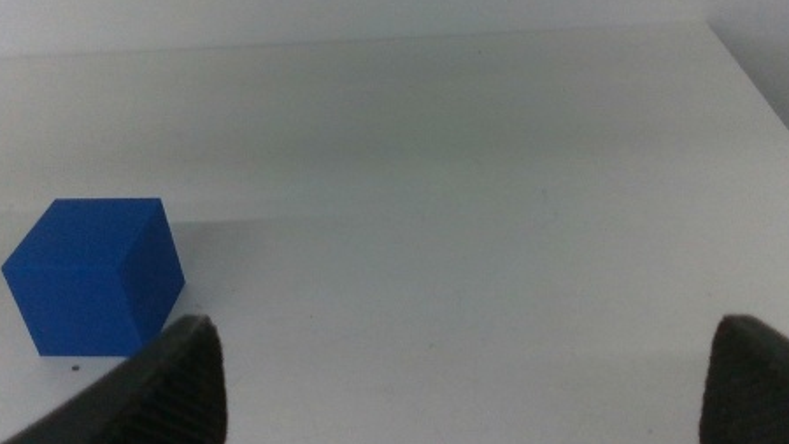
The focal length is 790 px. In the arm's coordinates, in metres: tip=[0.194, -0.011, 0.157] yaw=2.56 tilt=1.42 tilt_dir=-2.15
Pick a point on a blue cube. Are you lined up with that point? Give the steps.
Blue cube: at (93, 267)
Where the gripper would land, going straight down: below the picture
Gap right in the picture ≈ -0.142 m
Gap up in the picture ≈ 0.166 m
Picture right, in the arm's axes = (cos(yaw), sin(yaw)) = (cos(2.56), sin(2.56)) = (-0.836, 0.549)
Picture up, in the arm's axes = (-sin(yaw), cos(yaw)) = (-0.549, -0.836)
Move = gap right × picture right + gap up × picture up = -0.142 × (-0.836, 0.549) + 0.166 × (-0.549, -0.836) = (0.028, -0.217) m
Goal = tip + move = (0.194, -0.011) + (0.028, -0.217) = (0.222, -0.228) m
Length of the move = √(0.028² + (-0.217)²) = 0.219 m
Lined up (within 0.02 m)? 0.219 ≥ 0.02, so no
